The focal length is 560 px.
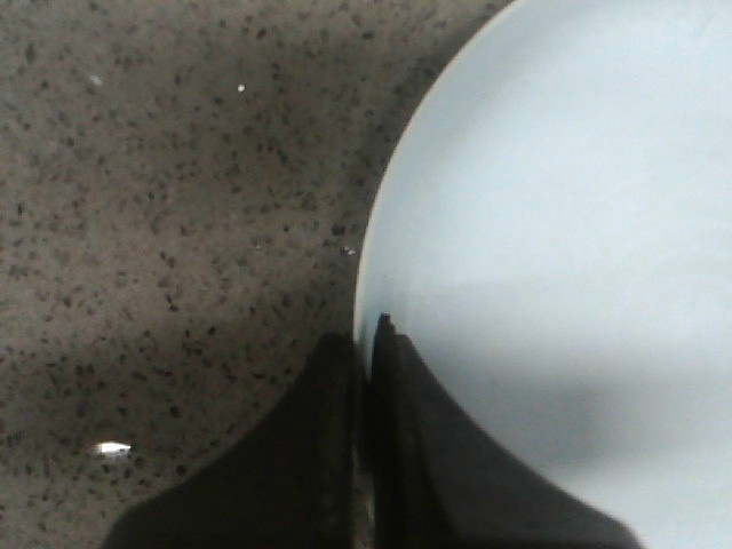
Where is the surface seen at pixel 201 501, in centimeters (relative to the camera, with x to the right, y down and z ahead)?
(-1.8, 2.8, 6.2)

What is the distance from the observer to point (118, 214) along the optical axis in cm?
12.9

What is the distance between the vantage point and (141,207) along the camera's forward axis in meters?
0.13

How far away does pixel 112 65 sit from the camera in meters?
0.13

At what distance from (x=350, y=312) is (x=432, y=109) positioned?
5.4 centimetres

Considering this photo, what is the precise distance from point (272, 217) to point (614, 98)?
91 mm

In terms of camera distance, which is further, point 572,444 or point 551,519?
point 572,444

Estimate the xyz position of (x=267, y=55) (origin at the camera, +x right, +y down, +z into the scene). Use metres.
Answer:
(-0.024, -0.046, 0.134)

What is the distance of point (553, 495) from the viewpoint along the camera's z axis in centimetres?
6.7

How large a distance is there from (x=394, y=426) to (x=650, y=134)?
4.15 inches

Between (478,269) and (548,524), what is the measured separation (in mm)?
85

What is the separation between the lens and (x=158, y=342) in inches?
5.03

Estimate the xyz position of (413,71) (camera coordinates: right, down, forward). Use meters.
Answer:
(0.011, -0.043, 0.137)

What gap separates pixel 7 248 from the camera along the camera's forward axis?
0.414 feet

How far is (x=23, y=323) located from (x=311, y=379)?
72 mm

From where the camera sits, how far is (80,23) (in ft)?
0.43

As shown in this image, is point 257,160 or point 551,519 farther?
point 257,160

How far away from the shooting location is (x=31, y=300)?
0.13 metres

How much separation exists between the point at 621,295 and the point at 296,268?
0.08 metres

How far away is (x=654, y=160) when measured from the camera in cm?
14.5
